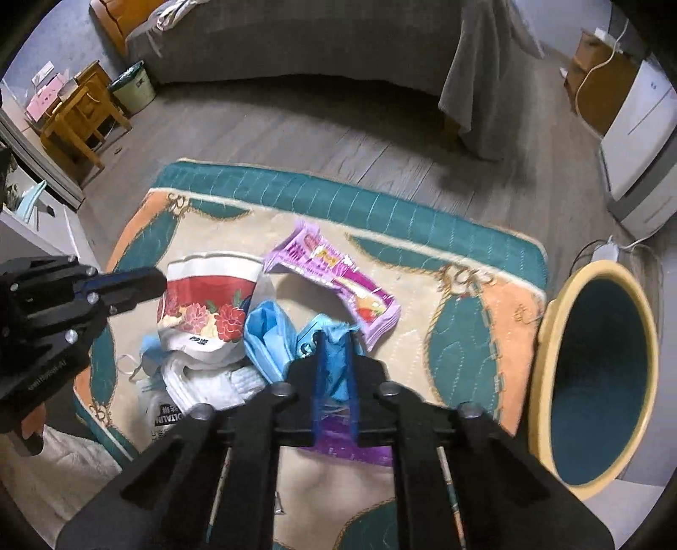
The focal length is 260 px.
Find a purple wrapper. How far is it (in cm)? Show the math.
Position in the image: (334, 276)
Edge pixels: (283, 242), (389, 330)
Apparent span = sqrt((389 - 283)^2 + (330 - 242)^2) = 138 px
Real span: about 11.1 cm
Distance = focal length * real span / apparent span = 260 * 11.1 / 138 = 20.9 cm
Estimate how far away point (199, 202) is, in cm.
27.0
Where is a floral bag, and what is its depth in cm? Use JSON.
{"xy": [203, 303], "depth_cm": 16.2}
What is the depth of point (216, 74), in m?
0.721
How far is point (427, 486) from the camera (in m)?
0.039
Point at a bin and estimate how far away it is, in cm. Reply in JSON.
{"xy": [545, 339], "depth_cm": 15.8}
